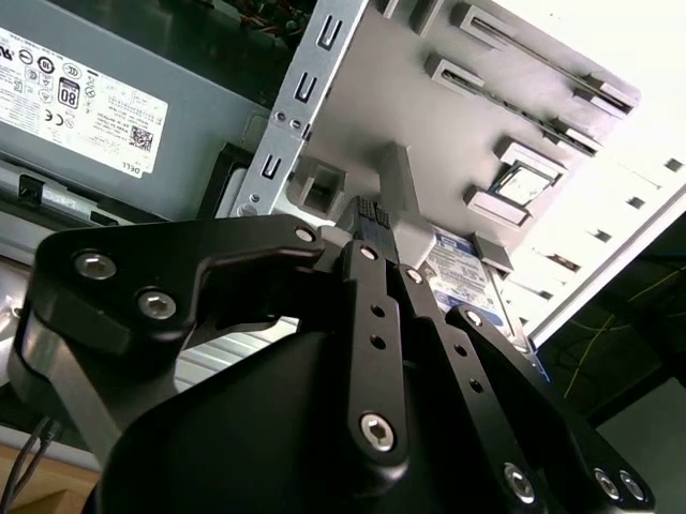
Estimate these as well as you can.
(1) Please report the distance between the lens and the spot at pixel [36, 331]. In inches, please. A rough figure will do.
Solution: 3 in
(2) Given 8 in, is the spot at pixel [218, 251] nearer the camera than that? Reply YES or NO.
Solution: YES
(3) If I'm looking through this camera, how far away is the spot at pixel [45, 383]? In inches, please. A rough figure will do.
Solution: 3 in
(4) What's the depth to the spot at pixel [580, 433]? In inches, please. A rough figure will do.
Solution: 4 in
